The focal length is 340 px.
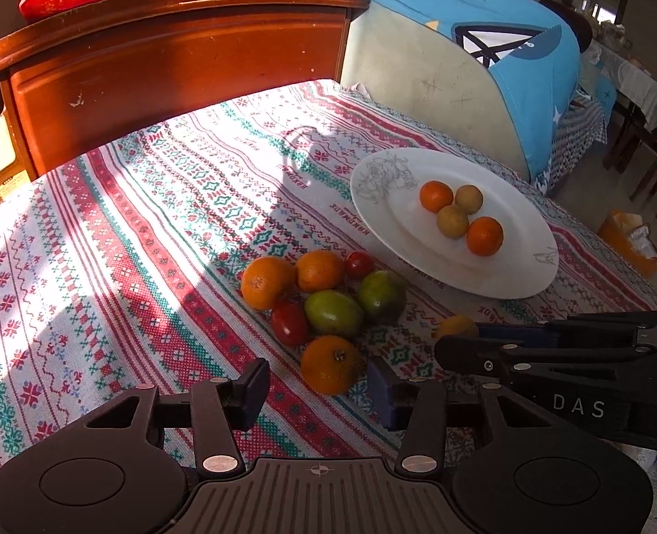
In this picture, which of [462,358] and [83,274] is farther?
[83,274]

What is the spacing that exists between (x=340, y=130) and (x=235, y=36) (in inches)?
6.63

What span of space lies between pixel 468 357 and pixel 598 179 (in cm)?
206.9

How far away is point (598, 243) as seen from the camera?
1.000ft

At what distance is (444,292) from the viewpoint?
0.227 meters

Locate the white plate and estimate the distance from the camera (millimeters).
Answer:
[524, 260], 255 millimeters

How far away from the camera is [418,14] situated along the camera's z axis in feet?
1.114

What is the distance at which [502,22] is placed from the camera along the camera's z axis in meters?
0.277

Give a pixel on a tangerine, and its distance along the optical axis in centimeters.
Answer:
[331, 364], 15.9 centimeters

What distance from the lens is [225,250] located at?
225 millimetres

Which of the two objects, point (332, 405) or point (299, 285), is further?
point (299, 285)

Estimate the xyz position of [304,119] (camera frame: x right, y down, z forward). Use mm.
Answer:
(-28, -173, 373)

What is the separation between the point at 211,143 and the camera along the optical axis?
1.013 ft

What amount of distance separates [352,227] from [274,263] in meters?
0.090

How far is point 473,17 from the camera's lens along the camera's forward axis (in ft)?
0.968

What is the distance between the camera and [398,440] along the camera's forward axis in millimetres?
156

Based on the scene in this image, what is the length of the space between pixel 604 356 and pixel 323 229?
20.2cm

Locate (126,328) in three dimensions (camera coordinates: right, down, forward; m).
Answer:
(-0.119, 0.035, 0.172)

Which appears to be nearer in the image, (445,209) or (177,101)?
(445,209)
